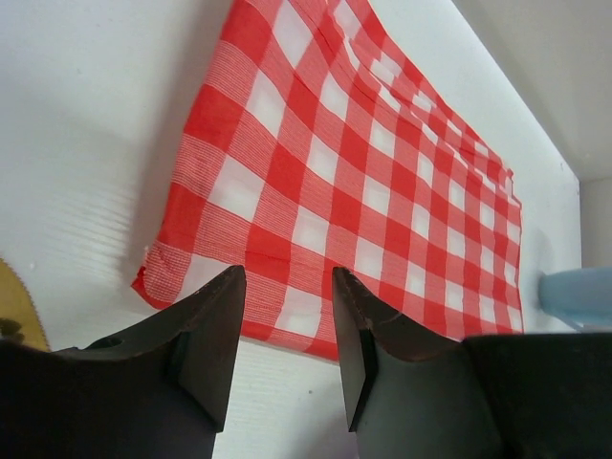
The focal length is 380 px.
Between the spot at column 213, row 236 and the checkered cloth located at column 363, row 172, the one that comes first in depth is the spot at column 213, row 236.
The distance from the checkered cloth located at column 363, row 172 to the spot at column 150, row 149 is 6.4 inches.
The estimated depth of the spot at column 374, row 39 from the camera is 13.2 inches.
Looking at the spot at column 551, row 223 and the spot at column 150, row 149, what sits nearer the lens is the spot at column 150, row 149.
